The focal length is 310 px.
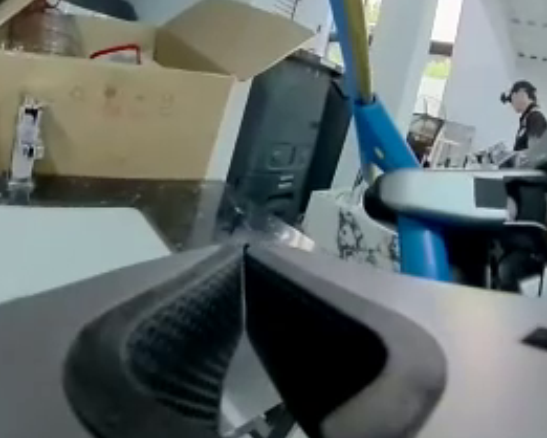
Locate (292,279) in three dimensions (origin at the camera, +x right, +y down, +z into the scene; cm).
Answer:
(0.5, 1.7, 9.2)

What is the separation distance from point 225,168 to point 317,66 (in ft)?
2.208

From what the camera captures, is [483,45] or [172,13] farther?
[483,45]

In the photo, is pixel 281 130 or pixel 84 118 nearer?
pixel 84 118

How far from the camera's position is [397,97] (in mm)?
1405

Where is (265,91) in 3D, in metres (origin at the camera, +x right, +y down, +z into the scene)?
(-0.027, -0.499, 1.187)

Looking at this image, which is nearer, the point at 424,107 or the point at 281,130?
the point at 281,130

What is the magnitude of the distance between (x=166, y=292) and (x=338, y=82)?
5.677 ft

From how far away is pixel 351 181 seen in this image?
1.643 meters

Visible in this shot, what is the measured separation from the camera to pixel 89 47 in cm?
80.6

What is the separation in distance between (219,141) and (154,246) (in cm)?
59.4

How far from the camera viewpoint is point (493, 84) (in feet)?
15.021

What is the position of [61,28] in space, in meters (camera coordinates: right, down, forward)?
(-0.551, -0.450, 0.597)

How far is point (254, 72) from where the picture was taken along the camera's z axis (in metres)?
0.684

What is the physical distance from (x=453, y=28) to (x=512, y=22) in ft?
5.093

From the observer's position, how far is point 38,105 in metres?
0.421

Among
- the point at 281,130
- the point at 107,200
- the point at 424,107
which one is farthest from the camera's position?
the point at 424,107

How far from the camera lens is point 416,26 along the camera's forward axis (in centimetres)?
126.2

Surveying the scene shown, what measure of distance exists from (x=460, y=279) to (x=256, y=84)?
3.621 feet

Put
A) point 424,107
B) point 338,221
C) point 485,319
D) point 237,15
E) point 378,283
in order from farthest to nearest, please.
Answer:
point 424,107 → point 338,221 → point 237,15 → point 378,283 → point 485,319

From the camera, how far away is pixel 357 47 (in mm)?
138

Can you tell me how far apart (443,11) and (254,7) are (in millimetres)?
5768

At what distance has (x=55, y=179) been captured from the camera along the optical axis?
54.6 centimetres
